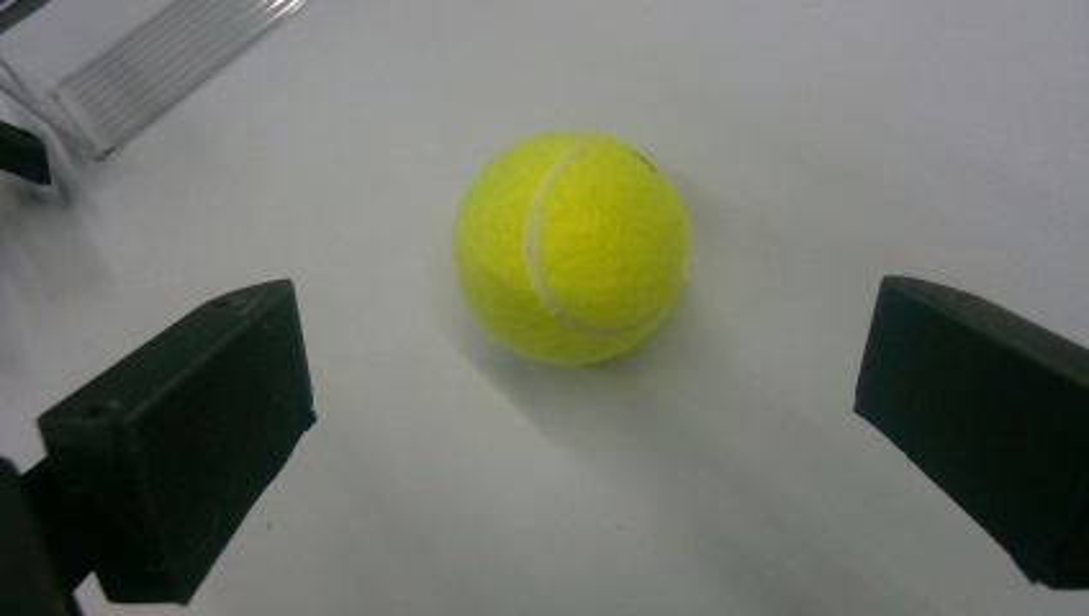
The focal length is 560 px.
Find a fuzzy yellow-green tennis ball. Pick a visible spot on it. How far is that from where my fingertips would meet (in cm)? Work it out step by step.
Where the fingertips would meet: pixel (587, 340), depth ~ 11.2 cm
Fuzzy yellow-green tennis ball: pixel (568, 224), depth ~ 13.1 cm
Ahead = object depth - fingertip depth = 13.1 - 11.2 = 1.9 cm
Right of the fingertips ~ -0.3 cm
Down from the fingertips ~ -2.6 cm
Straight-line distance = sqrt(ahead**2 + right**2 + down**2) = sqrt(1.9**2 + (-0.3)**2 + (-2.6)**2) = 3.2 cm
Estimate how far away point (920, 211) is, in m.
0.177
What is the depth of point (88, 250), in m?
0.265
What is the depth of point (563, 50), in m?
0.252
